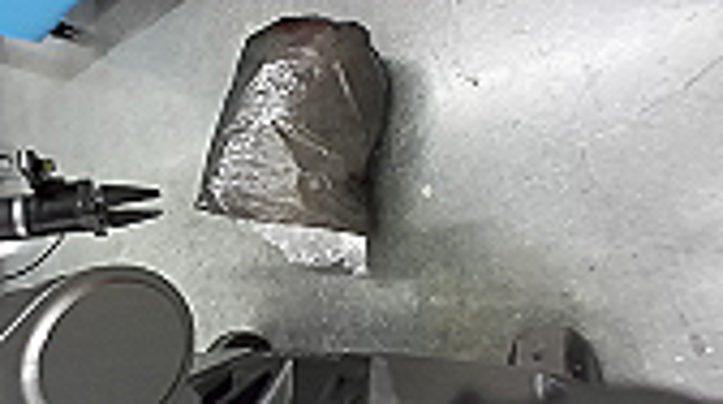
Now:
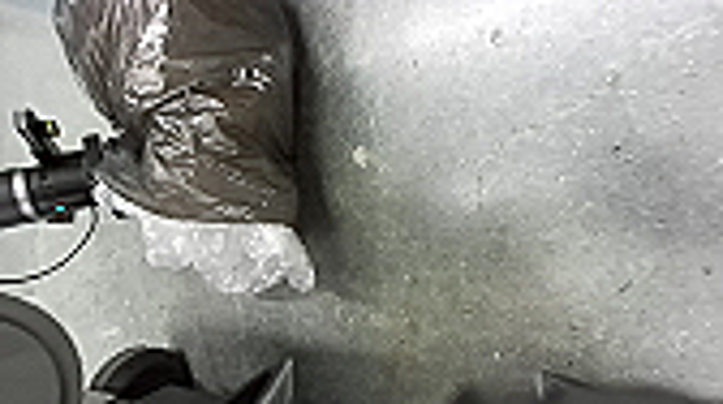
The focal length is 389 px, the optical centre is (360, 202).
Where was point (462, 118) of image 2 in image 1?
[495, 170]
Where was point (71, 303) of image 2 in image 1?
hidden
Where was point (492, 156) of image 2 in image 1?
[514, 193]
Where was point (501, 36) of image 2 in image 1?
[519, 124]
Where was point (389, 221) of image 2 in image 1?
[445, 232]
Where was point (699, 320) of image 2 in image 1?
[632, 284]
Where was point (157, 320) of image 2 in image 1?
[243, 316]
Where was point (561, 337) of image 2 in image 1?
[557, 300]
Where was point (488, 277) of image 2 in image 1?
[512, 266]
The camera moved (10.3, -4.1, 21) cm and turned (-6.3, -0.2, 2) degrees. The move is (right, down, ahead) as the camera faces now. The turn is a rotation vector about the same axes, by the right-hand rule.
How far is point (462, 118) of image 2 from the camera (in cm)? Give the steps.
Match in image 1: (495, 170)
Lens distortion: small
Without the rotation = (495, 170) rotated by (6.3, 0.2, -2) degrees = (497, 121)
Disparity in x = 497 − 462 = 35 px
Pixels from centre = 497 − 360 = 137 px
Depth = (focal length × move right − pixels from centre × move ahead) / disparity = (389 × 10.3 − 137 × 21) / 35 = (4006.7 − 2877) / 35 = 1129.7 / 35 = 32.3 cm
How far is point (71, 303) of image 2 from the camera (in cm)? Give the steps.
Match in image 1: hidden, so can't triangulate
Depth ≈ 91.5 cm
